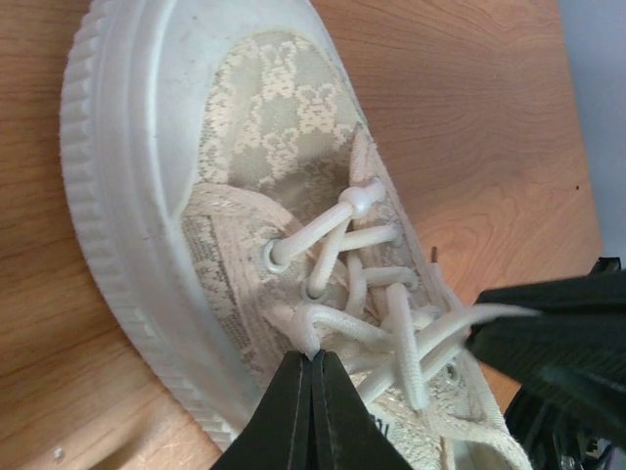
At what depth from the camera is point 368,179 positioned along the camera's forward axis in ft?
0.411

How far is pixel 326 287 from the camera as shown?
0.365 ft

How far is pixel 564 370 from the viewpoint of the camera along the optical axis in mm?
96

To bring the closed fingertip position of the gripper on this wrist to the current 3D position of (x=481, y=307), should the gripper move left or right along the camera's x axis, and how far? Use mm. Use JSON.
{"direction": "right", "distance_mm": 44}

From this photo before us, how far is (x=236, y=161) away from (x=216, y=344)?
51mm

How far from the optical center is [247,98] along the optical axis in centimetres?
10.4

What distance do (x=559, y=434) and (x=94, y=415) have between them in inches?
15.11

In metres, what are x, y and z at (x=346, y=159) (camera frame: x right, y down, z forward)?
(0.013, -0.026, 0.130)

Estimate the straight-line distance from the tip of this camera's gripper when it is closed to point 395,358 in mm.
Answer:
22

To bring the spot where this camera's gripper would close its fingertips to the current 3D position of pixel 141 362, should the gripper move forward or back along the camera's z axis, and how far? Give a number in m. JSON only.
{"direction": "forward", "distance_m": 0.025}

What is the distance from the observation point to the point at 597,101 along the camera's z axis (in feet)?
1.833

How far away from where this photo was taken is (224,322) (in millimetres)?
93

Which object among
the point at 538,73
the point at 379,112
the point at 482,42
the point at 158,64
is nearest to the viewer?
the point at 158,64

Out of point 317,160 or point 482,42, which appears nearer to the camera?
point 317,160

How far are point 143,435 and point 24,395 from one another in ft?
0.118

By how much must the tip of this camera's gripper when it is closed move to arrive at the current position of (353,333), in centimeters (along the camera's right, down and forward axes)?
(1.1, -1.0, 0.3)

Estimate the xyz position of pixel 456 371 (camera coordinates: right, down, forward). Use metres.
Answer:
(0.048, 0.044, 0.124)

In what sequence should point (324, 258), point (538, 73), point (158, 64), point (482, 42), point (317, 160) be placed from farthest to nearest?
point (538, 73), point (482, 42), point (317, 160), point (324, 258), point (158, 64)

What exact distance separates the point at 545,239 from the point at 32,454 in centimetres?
42.8

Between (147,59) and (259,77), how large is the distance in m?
0.031

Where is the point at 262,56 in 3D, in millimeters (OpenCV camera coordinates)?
(-13, -49, 103)

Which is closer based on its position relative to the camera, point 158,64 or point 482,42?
point 158,64

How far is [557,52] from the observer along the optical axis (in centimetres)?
48.5

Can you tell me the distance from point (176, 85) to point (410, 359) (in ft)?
0.275

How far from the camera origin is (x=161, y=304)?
0.308 ft

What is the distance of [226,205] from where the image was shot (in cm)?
9.2

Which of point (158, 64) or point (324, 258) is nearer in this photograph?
point (158, 64)
